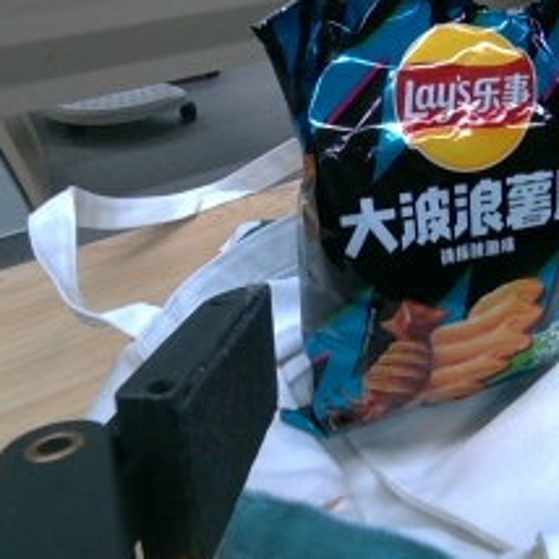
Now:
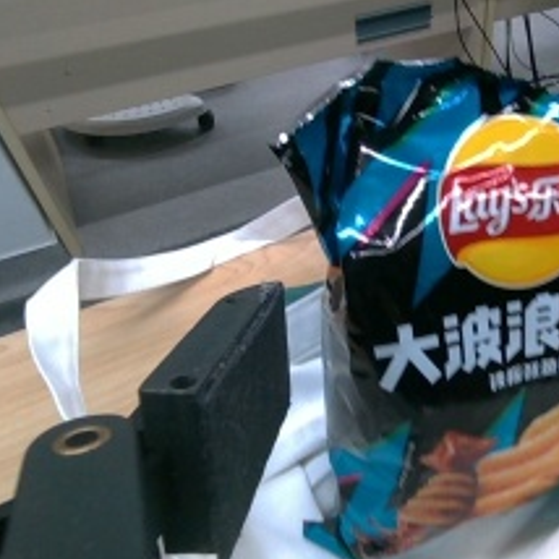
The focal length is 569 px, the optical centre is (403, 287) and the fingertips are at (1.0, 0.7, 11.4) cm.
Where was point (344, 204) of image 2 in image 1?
[314, 92]
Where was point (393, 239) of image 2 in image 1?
[356, 124]
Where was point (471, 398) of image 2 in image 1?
[424, 269]
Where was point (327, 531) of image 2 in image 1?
[302, 414]
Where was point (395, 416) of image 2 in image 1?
[359, 281]
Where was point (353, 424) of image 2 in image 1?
[324, 301]
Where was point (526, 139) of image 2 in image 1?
[469, 45]
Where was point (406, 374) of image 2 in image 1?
[367, 243]
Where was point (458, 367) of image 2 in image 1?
[412, 239]
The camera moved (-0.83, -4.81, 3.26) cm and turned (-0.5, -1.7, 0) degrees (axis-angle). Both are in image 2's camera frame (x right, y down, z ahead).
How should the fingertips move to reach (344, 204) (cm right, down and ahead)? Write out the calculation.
In image 1: (314, 92)
Lens distortion: small
Corrected for the turn = (314, 92) rotated by (0.5, 1.7, 0) degrees = (331, 87)
Shift in y = 87 - 204 = -117 px
Pixels from centre = 87 - 287 = -200 px
Depth = (focal length * move down - pixels from centre * move ahead) / shift = (569 * (-4.81) - (-200) * 3.26) / (-117) = (-2736.89 - (-652)) / (-117) = -2084.89 / (-117) = 17.8 cm
Right of the camera = (x - centre x) * depth / focal length = (344 - 403) * 17.8 / 569 = -1.8 cm
Down from the camera = (y - centre y) * depth / focal length = (204 - 287) * 17.8 / 569 = -2.6 cm
Offset = (right, down, depth) - fingertips = (-1.8, -2.6, 17.8) - (1.0, 0.7, 11.4) = (-2.8, -3.3, 6.4) cm
Is that point where the fingertips would close? no
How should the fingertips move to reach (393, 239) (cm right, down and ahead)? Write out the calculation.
In image 1: (356, 124)
Lens distortion: small
Corrected for the turn = (356, 124) rotated by (0.5, 1.7, 0) degrees = (373, 119)
Shift in y = 119 - 239 = -120 px
Pixels from centre = 119 - 287 = -168 px
Depth = (focal length * move down - pixels from centre * move ahead) / shift = (569 * (-4.81) - (-168) * 3.26) / (-120) = (-2736.89 - (-547.68)) / (-120) = -2189.21 / (-120) = 18.2 cm
Right of the camera = (x - centre x) * depth / focal length = (393 - 403) * 18.2 / 569 = -0.3 cm
Down from the camera = (y - centre y) * depth / focal length = (239 - 287) * 18.2 / 569 = -1.5 cm
Offset = (right, down, depth) - fingertips = (-0.3, -1.5, 18.2) - (1.0, 0.7, 11.4) = (-1.3, -2.2, 6.8) cm
Is that point where the fingertips would close? no
